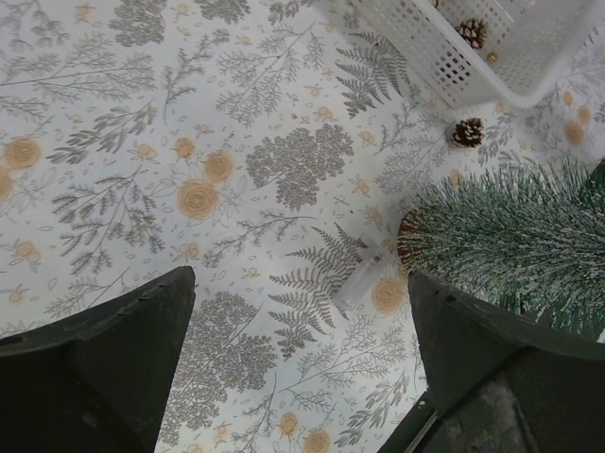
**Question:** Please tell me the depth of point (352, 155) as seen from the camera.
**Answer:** Close to 17.2 in.

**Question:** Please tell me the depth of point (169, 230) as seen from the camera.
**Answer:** Close to 14.4 in.

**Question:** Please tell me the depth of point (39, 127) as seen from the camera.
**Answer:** Close to 13.4 in.

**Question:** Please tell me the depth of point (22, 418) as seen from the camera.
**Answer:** Close to 2.4 in.

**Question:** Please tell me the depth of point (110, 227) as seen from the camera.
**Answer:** Close to 13.8 in.

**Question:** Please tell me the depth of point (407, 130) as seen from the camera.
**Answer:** Close to 18.3 in.

